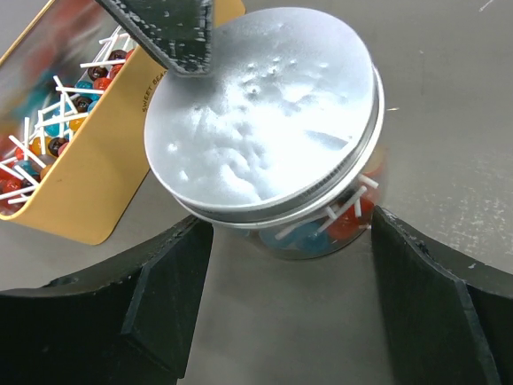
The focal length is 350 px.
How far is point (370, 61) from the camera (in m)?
0.105
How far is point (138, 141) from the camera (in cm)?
19.6
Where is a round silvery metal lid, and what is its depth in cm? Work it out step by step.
Location: (243, 137)
Opposite edges: (175, 194), (352, 30)
Size in the image = √((352 - 175)² + (194 - 30)²) = 241 px
True size ≈ 7.7 cm
Distance from the camera = focal length × true size / size in the image = 350 × 7.7 / 241 = 11.2 cm
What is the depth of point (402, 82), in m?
0.178
